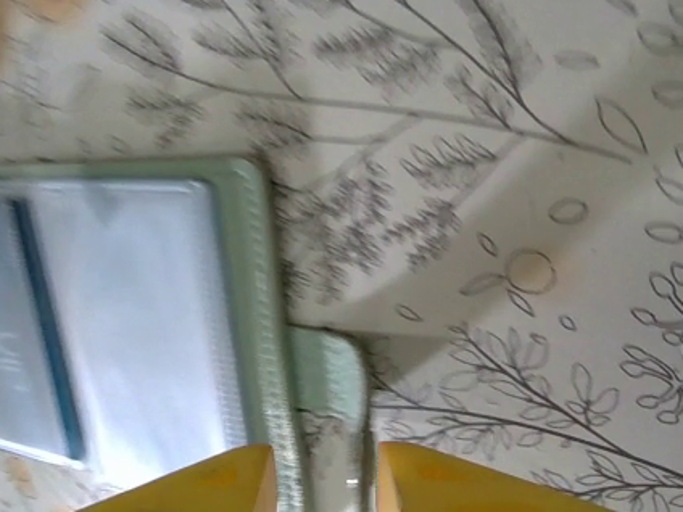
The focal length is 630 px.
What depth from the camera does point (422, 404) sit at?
142mm

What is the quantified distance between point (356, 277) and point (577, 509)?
76 mm

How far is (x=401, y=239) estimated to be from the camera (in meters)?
0.132

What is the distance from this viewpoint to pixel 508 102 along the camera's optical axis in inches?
4.47

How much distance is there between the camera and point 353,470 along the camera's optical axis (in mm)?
157

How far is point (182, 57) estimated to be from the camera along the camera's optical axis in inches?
5.66

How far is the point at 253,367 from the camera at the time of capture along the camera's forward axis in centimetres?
15.4

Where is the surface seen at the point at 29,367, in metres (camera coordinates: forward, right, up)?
(0.196, -0.099, -0.035)

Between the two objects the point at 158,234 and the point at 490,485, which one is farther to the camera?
the point at 158,234

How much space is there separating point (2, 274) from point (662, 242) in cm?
17.7

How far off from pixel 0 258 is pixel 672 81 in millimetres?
179

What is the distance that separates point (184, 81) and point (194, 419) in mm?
88

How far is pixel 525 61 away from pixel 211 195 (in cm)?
7.5

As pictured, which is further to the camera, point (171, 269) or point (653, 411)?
point (171, 269)

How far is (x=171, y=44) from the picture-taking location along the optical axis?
144 millimetres

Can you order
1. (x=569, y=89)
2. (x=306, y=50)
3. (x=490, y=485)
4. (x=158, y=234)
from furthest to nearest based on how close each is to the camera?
(x=158, y=234)
(x=306, y=50)
(x=569, y=89)
(x=490, y=485)

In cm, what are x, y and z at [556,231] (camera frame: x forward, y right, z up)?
(11.7, 3.9, 0.5)

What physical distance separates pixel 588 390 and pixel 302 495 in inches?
3.19

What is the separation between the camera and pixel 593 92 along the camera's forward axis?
0.349 ft

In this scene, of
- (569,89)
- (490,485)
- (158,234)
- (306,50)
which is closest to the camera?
(490,485)

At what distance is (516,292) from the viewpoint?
4.86 inches

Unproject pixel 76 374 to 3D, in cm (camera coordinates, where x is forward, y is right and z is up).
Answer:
(18.7, -8.0, -3.6)

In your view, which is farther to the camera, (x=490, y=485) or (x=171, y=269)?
(x=171, y=269)
